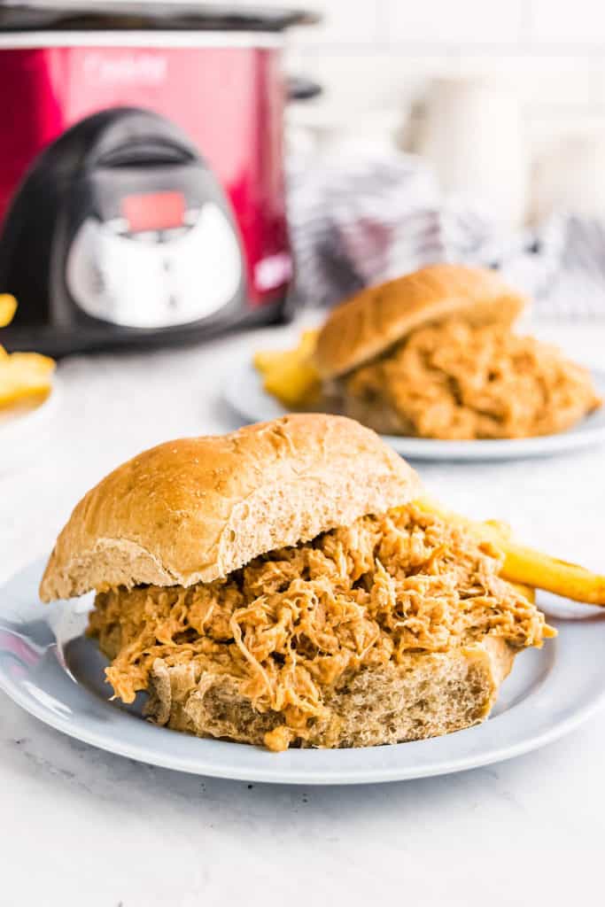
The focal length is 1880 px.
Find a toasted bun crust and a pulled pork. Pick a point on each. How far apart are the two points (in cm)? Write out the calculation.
Toasted bun crust: pixel (225, 503), depth ≈ 47.4 cm
Pulled pork: pixel (321, 611), depth ≈ 46.6 cm
Gap across the image ≈ 3.6 cm
Depth gap = 47.4 - 46.6 = 0.8 cm
Straight-line distance = sqrt(gap across the image^2 + depth gap^2) = sqrt(3.6^2 + 0.8^2) = 3.7 cm
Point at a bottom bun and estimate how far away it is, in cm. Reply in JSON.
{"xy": [347, 702], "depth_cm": 45.6}
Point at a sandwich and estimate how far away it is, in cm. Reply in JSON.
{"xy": [290, 592], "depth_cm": 46.7}
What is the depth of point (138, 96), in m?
0.834
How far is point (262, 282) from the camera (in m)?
0.939
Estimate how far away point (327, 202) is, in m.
1.108
